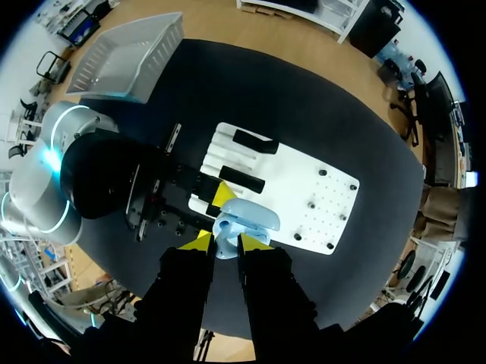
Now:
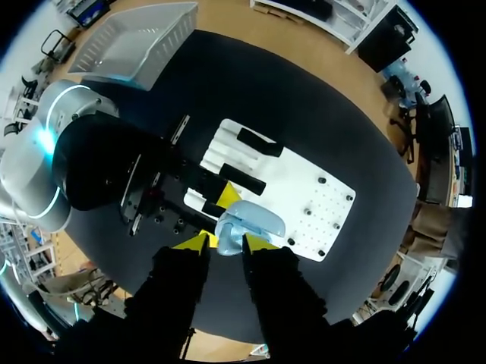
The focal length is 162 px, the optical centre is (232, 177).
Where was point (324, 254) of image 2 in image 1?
[333, 247]
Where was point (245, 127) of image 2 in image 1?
[240, 128]
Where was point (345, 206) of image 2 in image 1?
[349, 196]
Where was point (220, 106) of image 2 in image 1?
[213, 111]
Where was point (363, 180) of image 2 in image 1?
[366, 168]
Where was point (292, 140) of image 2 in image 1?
[287, 136]
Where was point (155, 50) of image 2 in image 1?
[146, 64]
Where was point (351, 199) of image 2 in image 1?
[355, 188]
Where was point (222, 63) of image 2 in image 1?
[211, 69]
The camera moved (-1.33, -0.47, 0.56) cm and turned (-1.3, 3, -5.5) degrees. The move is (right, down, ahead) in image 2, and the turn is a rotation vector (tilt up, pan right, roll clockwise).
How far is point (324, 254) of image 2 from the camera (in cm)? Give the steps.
In image 1: (333, 247)
Lens distortion: too large to triangulate
Estimated depth ≈ 25.0 cm
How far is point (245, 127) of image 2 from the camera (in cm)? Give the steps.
In image 1: (240, 128)
Lens distortion: small
Corrected for the turn = (240, 128) rotated by (1.3, -3, 5.5) degrees = (236, 125)
Shift in x = 236 − 245 = -9 px, too small to triangulate
Estimated depth ≈ 25.6 cm
